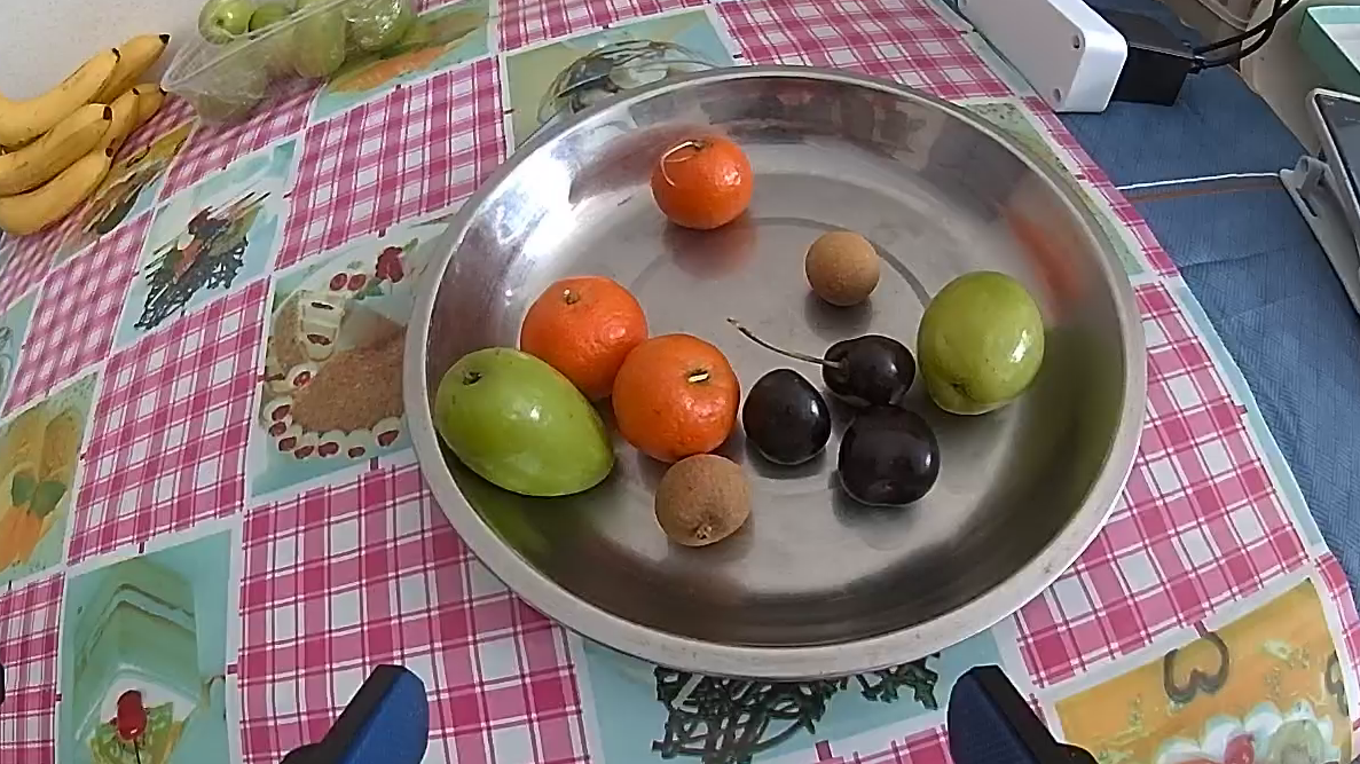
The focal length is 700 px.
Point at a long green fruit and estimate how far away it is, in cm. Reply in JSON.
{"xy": [524, 423], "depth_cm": 18.4}
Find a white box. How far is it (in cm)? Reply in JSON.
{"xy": [1043, 28], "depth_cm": 26.0}
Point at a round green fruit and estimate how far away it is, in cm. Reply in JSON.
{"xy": [982, 343], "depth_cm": 18.7}
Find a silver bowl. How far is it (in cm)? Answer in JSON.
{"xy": [1089, 245], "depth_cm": 20.0}
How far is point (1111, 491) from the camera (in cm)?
16.4
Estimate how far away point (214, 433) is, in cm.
25.4
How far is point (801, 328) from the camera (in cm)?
23.7
